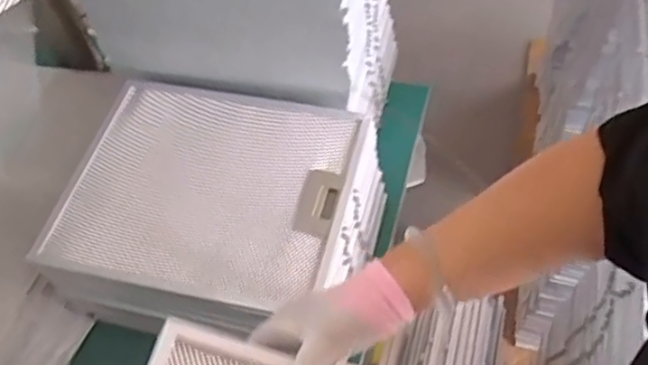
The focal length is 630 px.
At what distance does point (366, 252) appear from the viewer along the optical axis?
2.780ft

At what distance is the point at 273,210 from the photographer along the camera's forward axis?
73.1 centimetres

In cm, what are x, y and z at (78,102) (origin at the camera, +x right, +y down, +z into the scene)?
(-39.1, -12.7, 100.8)

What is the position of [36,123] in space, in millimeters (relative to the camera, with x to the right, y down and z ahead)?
(-451, -93, 991)

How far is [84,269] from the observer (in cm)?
69.7

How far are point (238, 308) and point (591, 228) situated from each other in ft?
1.187

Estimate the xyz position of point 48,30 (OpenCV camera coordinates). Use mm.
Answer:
(-447, -247, 1025)

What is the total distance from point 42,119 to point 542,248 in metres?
0.810

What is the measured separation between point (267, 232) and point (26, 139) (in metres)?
0.505

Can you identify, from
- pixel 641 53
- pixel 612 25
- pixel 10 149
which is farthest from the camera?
pixel 612 25

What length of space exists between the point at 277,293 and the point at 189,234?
5.40 inches

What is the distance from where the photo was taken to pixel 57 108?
0.996 m

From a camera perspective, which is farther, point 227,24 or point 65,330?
point 65,330

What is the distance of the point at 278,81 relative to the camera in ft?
2.658

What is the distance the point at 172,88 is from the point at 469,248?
50.0 cm

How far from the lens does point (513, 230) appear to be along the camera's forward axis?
0.480m

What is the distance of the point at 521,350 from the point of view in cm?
151.1

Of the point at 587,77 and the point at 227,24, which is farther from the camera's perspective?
the point at 587,77

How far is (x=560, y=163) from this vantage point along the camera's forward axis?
18.41 inches

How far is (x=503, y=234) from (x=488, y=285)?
0.041 metres

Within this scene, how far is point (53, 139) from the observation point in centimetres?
100.4

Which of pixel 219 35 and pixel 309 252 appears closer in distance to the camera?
pixel 309 252

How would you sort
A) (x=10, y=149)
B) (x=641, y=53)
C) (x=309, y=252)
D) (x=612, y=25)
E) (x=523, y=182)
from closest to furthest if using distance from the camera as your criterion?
(x=523, y=182)
(x=309, y=252)
(x=641, y=53)
(x=10, y=149)
(x=612, y=25)
